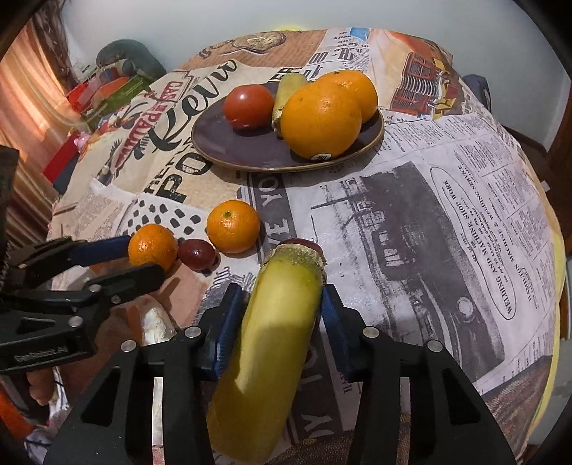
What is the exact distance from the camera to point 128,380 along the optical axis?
0.156 feet

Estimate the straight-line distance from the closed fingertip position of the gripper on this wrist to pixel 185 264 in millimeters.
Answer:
67

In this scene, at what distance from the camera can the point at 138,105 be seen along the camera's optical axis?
312 mm

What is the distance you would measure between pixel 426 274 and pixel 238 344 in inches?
4.45

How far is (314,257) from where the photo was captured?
112mm

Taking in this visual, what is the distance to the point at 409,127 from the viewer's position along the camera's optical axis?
0.577 feet

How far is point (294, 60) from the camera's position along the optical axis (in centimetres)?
32.6

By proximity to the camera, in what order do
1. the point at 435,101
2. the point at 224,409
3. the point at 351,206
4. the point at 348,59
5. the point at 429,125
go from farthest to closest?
the point at 348,59 > the point at 435,101 > the point at 429,125 > the point at 351,206 > the point at 224,409

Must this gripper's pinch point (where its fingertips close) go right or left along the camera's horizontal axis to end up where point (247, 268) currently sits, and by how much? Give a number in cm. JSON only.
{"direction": "left", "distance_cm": 2.1}

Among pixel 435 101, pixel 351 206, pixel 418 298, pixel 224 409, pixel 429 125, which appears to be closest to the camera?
pixel 224 409

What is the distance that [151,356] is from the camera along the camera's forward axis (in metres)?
0.06

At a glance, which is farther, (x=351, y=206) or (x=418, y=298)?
(x=351, y=206)

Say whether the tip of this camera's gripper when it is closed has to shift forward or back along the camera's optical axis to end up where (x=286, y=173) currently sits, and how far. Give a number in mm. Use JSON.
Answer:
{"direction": "forward", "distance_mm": 40}

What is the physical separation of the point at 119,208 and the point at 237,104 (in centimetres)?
17.0

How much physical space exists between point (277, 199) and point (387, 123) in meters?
0.14

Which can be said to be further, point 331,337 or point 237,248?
point 237,248

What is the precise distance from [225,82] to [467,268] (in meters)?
0.42

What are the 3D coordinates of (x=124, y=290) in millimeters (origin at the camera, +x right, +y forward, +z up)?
(-83, 95, -29)

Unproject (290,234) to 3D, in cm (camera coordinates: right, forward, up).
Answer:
(0.7, 14.5, 0.2)

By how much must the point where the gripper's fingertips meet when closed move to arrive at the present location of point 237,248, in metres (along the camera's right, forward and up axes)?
(-0.027, 0.003, 0.029)

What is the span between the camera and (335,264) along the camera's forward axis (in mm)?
131

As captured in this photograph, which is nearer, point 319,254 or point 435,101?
point 319,254

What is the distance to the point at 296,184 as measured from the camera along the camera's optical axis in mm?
163

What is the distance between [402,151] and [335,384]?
182mm

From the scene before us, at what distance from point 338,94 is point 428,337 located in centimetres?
16.2

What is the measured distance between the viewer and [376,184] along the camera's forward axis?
0.494ft

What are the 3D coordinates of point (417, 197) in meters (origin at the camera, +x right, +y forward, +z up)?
(0.101, 0.138, 0.029)
